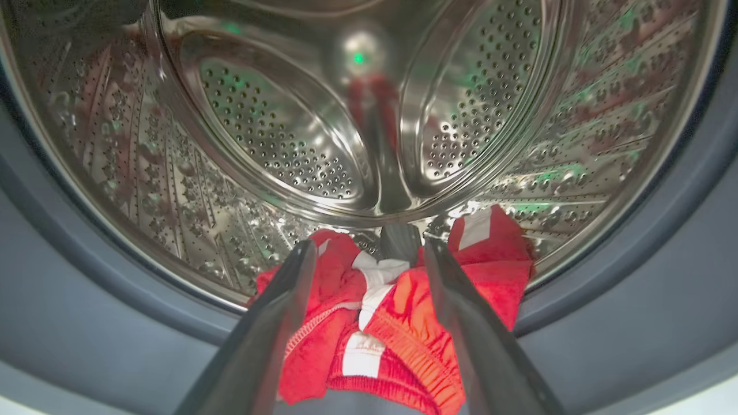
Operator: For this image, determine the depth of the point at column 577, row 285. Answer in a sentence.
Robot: The estimated depth of the point at column 577, row 285 from the camera is 13.8 centimetres.
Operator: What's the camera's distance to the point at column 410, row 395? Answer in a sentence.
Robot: The camera's distance to the point at column 410, row 395 comes out to 15.5 centimetres.
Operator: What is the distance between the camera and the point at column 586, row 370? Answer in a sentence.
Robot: By my estimate, the point at column 586, row 370 is 12.4 centimetres from the camera.
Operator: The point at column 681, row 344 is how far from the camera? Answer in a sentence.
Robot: The point at column 681, row 344 appears at a camera distance of 9.9 centimetres.
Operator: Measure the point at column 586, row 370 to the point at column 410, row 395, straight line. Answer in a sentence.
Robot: distance from the point at column 586, row 370 to the point at column 410, row 395 is roughly 8.7 centimetres
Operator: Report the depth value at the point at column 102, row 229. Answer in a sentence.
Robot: The point at column 102, row 229 sits 17.4 centimetres from the camera.
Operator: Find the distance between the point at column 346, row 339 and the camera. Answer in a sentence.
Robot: From the lens, the point at column 346, row 339 is about 16.8 centimetres away.
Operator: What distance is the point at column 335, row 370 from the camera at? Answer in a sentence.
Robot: In camera coordinates, the point at column 335, row 370 has a depth of 16.1 centimetres.
